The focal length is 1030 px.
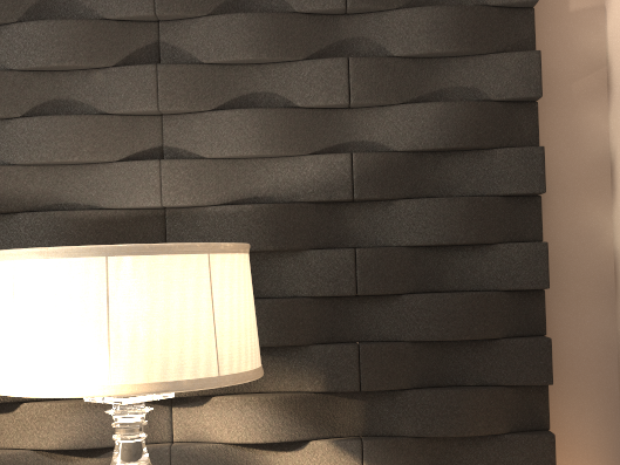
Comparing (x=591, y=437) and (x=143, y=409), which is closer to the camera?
(x=143, y=409)

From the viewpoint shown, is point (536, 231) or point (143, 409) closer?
point (143, 409)

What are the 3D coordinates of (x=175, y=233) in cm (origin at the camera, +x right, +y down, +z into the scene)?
(-29, 0, 218)

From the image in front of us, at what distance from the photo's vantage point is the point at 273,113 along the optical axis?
2.15m

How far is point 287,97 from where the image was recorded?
7.14ft

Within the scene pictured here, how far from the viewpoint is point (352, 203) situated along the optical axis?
219 cm

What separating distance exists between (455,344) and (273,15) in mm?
786

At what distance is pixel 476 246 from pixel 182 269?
2.61 feet

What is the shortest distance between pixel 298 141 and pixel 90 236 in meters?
0.47

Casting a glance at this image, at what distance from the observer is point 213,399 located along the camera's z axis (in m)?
2.15

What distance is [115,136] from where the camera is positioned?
2170mm

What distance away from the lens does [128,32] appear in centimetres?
219

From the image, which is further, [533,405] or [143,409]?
[533,405]

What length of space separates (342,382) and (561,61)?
839 mm

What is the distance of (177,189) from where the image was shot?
2.15m

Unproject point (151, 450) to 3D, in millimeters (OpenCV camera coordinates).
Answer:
(-329, 453, 2131)

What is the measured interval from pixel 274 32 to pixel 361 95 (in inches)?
8.8

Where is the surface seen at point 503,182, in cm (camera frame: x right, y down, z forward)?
(40, -10, 215)

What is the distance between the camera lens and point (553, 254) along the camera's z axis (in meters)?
2.22

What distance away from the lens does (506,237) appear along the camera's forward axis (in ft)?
7.09

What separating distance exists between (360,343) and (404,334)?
95 millimetres
